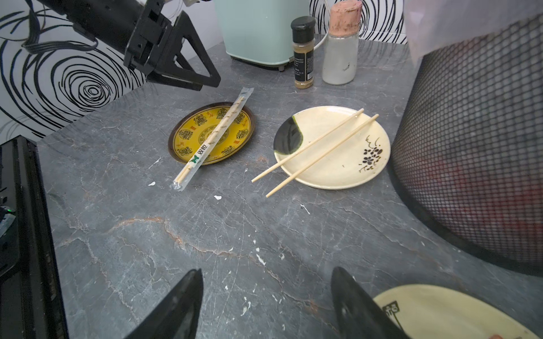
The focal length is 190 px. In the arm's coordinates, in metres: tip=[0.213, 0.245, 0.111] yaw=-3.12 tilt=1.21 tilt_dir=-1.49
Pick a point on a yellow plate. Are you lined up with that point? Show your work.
Yellow plate: at (193, 130)
Going straight down, the gripper lands at: (285, 311)
Error right in the picture ≈ -0.154 m
Error up in the picture ≈ 0.261 m
Picture right, in the arm's axes = (cos(yaw), sin(yaw)) = (cos(-3.12), sin(-3.12)) = (-1.000, -0.022)
Picture up, in the arm's axes = (-sin(yaw), cos(yaw)) = (0.022, -1.000)
Move = error right × picture right + error up × picture up = -0.154 × (-1.000, -0.022) + 0.261 × (0.022, -1.000) = (0.160, -0.258) m
New position = tip + move = (0.213, 0.245) + (0.160, -0.258) = (0.373, -0.013) m
Length of the move = √(0.160² + (-0.258)²) = 0.304 m
Lined up (within 0.02 m)? 0.304 ≥ 0.02, so no
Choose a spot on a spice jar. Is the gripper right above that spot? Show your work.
Spice jar: at (302, 25)
Going straight down, the gripper lands at: (285, 311)
Error right in the picture ≈ 0.059 m
Error up in the picture ≈ 0.340 m
Picture right, in the arm's axes = (cos(yaw), sin(yaw)) = (cos(-3.12), sin(-3.12)) = (-1.000, -0.022)
Picture up, in the arm's axes = (-sin(yaw), cos(yaw)) = (0.022, -1.000)
Move = error right × picture right + error up × picture up = 0.059 × (-1.000, -0.022) + 0.340 × (0.022, -1.000) = (-0.052, -0.341) m
New position = tip + move = (0.213, 0.245) + (-0.052, -0.341) = (0.161, -0.096) m
Length of the move = √((-0.052)² + (-0.341)²) = 0.345 m
Lined up (within 0.02 m)? 0.345 ≥ 0.02, so no
